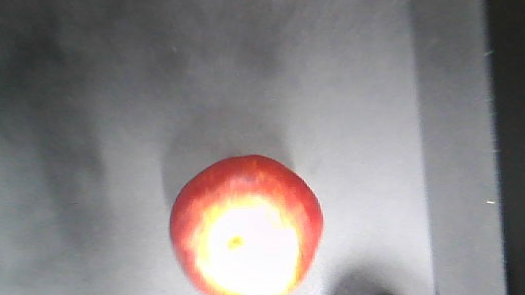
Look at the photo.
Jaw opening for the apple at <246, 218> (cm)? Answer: 6.7 cm
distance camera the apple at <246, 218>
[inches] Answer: 8.5 in
